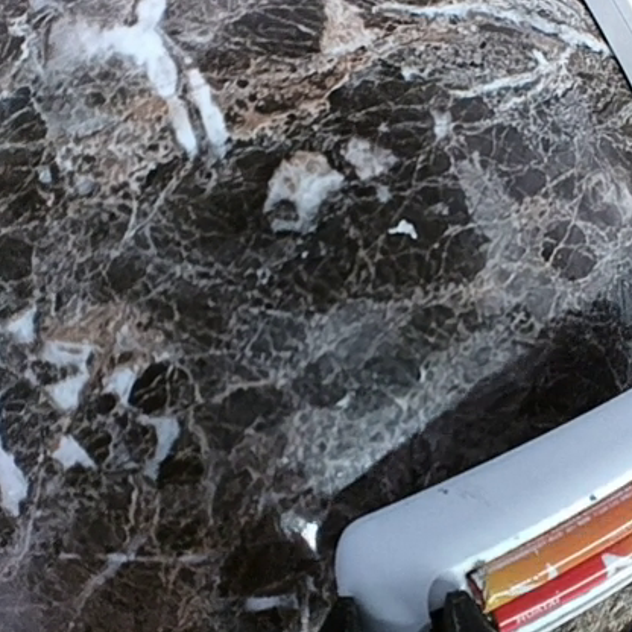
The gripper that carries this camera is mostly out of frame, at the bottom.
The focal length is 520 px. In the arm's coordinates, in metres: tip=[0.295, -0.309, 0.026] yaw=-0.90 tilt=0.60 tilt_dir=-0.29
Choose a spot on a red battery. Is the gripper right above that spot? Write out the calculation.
Red battery: pixel (594, 571)
Going straight down, the gripper lands at: (403, 615)
Gap right in the picture ≈ 0.038 m
Gap up in the picture ≈ 0.003 m
Picture right, in the arm's axes = (cos(yaw), sin(yaw)) = (cos(-0.90), sin(-0.90)) = (0.622, -0.783)
Picture up, in the arm's axes = (-sin(yaw), cos(yaw)) = (0.783, 0.622)
Move = gap right × picture right + gap up × picture up = 0.038 × (0.622, -0.783) + 0.003 × (0.783, 0.622) = (0.026, -0.028) m
Goal = tip + move = (0.295, -0.309) + (0.026, -0.028) = (0.321, -0.337) m
Distance to move = √(0.026² + (-0.028)²) = 0.038 m
Lined up (within 0.02 m)? 0.038 ≥ 0.02, so no
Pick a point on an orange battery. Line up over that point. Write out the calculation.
Orange battery: pixel (591, 530)
Going straight down, the gripper lands at: (403, 615)
Gap right in the picture ≈ 0.037 m
Gap up in the picture ≈ 0.013 m
Picture right, in the arm's axes = (cos(yaw), sin(yaw)) = (cos(-0.90), sin(-0.90)) = (0.622, -0.783)
Picture up, in the arm's axes = (-sin(yaw), cos(yaw)) = (0.783, 0.622)
Move = gap right × picture right + gap up × picture up = 0.037 × (0.622, -0.783) + 0.013 × (0.783, 0.622) = (0.033, -0.021) m
Goal = tip + move = (0.295, -0.309) + (0.033, -0.021) = (0.328, -0.330) m
Distance to move = √(0.033² + (-0.021)²) = 0.039 m
Lined up before moving (within 0.02 m)? 0.039 ≥ 0.02, so no
